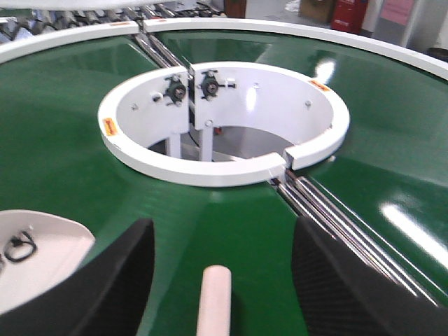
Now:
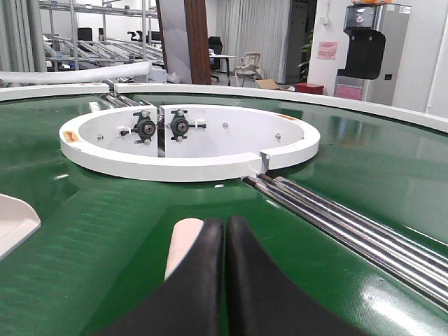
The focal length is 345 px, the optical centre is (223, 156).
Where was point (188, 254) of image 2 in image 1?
on the gripper
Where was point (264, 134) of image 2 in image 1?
[294, 99]
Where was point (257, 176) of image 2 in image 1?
[281, 176]
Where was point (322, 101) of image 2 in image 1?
[359, 45]
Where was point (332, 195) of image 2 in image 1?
[349, 204]
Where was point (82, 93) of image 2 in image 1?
[113, 35]
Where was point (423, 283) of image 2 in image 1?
hidden
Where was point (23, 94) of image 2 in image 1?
[57, 41]
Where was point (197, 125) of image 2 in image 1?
[227, 85]
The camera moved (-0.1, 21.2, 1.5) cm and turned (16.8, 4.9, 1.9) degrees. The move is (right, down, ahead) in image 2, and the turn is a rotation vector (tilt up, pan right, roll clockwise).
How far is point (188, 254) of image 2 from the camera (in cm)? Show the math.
Match in image 1: it moves with the camera, so can't triangulate
Estimated depth ≈ 8.9 cm
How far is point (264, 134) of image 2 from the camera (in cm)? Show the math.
Match in image 1: (294, 99)
Lens distortion: small
Without the rotation = (294, 99) rotated by (-16.8, -4.9, -1.9) degrees = (263, 199)
Shift in y = 199 − 134 = 65 px
Pixels from centre = 199 − 156 = 43 px
Depth = (focal length × move down − pixels from centre × move ahead) / shift = (345 × 21.2 − 43 × 1.5) / 65 = (7314 − 64.5) / 65 = 7249.5 / 65 = 111.5 cm
